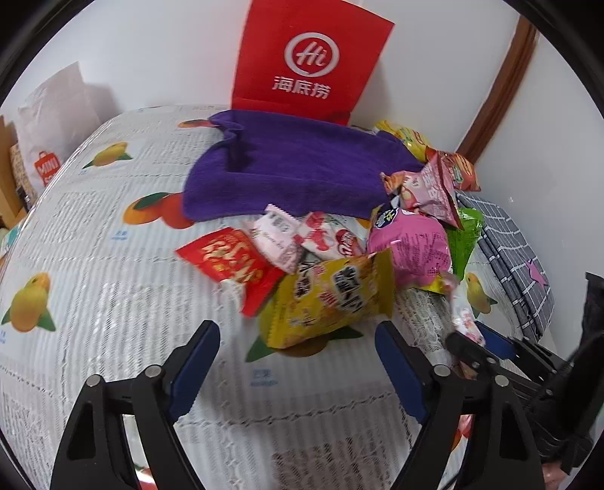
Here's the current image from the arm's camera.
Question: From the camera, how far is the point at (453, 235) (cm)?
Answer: 20.5 centimetres.

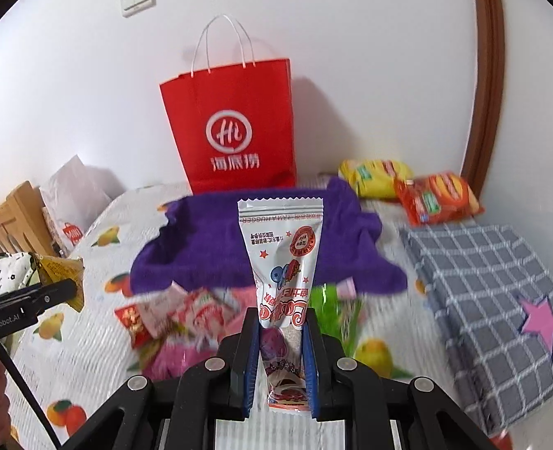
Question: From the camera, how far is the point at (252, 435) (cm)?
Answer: 17.7 centimetres.

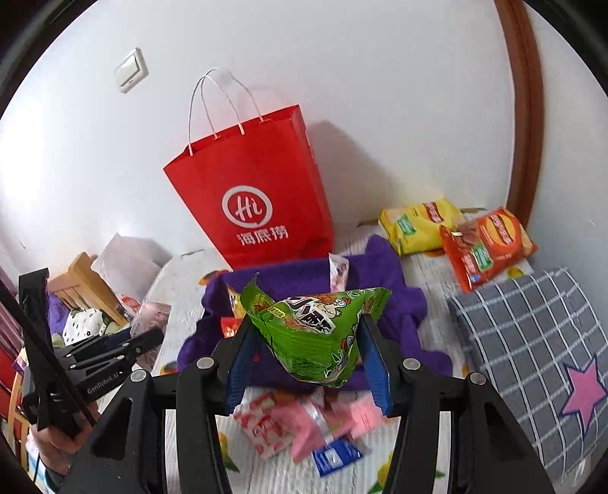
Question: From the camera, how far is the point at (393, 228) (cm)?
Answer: 40.2 centimetres.

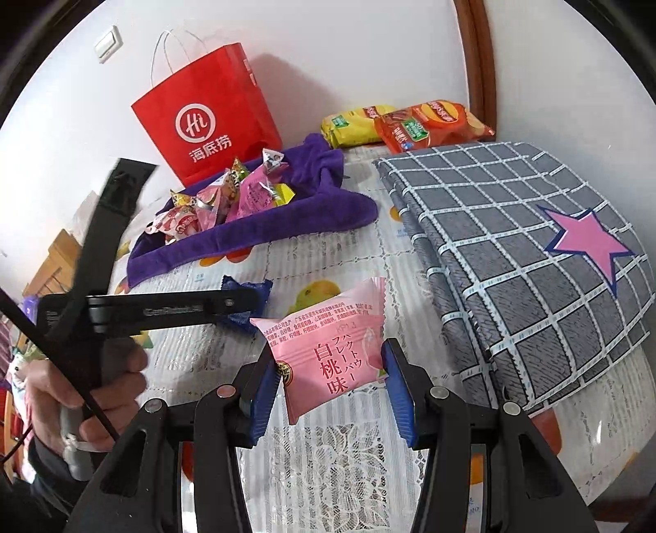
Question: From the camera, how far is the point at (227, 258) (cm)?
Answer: 28.7 centimetres.

